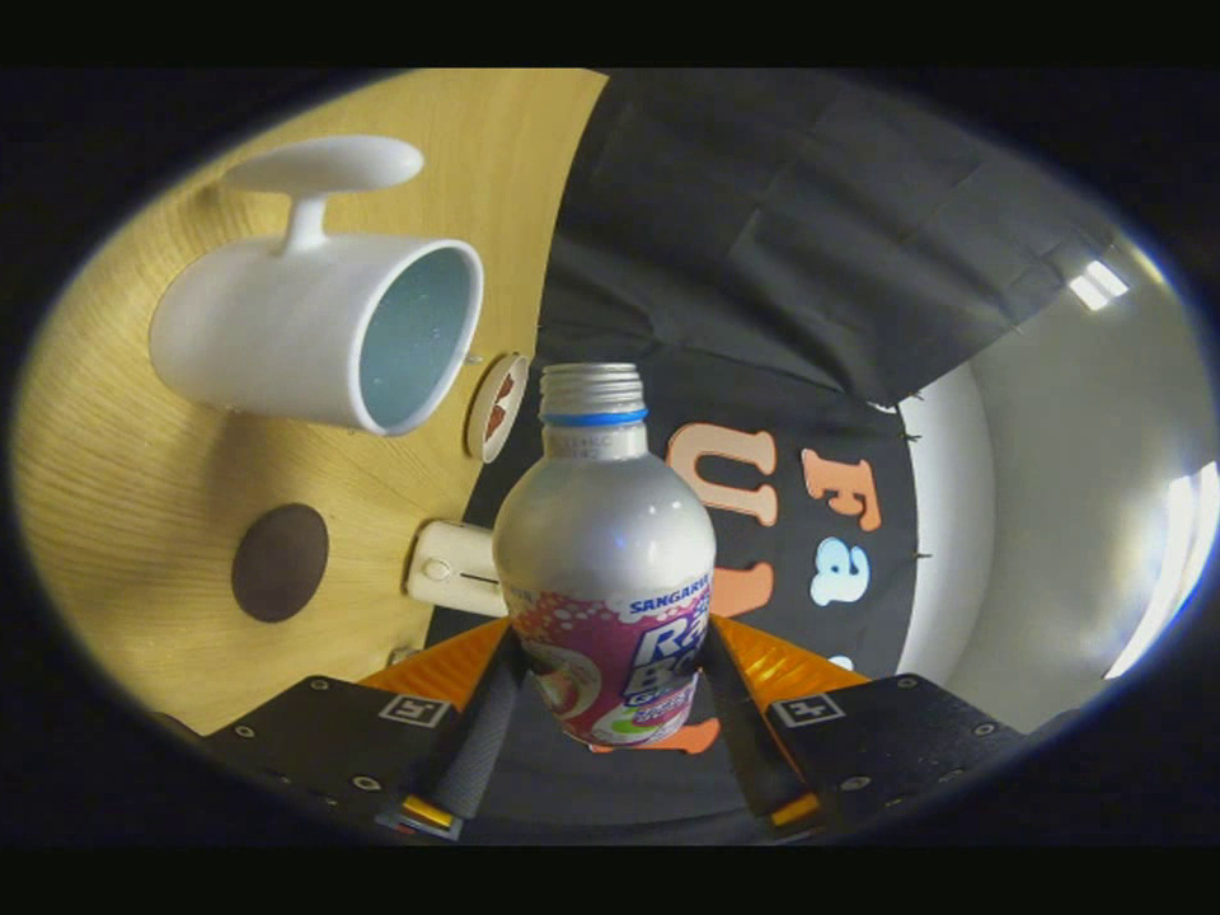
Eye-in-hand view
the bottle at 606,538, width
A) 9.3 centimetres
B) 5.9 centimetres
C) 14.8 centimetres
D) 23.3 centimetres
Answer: B
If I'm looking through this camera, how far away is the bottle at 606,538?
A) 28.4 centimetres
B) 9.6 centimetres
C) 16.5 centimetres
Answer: B
